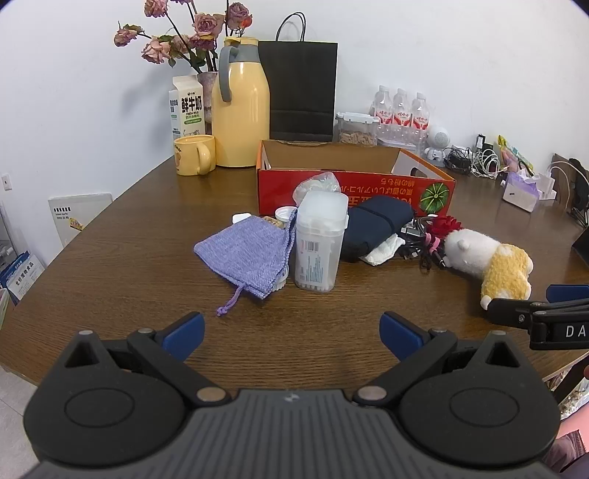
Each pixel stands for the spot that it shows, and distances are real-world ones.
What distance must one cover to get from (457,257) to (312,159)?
395 mm

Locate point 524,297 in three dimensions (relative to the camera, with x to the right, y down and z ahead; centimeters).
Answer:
(23.5, 5.2, 20.2)

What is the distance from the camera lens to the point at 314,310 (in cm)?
25.0

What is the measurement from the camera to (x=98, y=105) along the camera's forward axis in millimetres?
714

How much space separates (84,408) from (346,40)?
91.8 cm

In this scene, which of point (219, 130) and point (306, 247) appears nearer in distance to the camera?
point (306, 247)

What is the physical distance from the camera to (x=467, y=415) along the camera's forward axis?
44mm

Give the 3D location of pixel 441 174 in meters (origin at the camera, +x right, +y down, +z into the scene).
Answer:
(0.269, -0.131, 0.434)

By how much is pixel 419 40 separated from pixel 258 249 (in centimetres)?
85.8

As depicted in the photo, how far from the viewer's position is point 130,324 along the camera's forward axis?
0.217m

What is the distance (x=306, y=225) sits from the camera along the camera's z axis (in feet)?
0.763

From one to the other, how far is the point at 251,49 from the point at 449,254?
56.7 cm

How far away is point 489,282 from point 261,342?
23.3 centimetres

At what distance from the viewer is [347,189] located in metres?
0.390

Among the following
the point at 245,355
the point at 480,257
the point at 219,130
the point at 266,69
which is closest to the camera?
the point at 245,355

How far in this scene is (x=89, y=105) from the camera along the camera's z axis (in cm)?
70.6

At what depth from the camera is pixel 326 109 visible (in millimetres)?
663

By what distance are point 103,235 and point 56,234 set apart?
3.536 ft

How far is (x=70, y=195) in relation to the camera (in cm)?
88.6

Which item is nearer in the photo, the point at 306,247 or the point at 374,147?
the point at 306,247

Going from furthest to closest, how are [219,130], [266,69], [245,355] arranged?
[266,69] → [219,130] → [245,355]

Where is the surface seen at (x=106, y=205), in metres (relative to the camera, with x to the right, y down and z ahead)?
(-0.752, -0.165, 0.918)
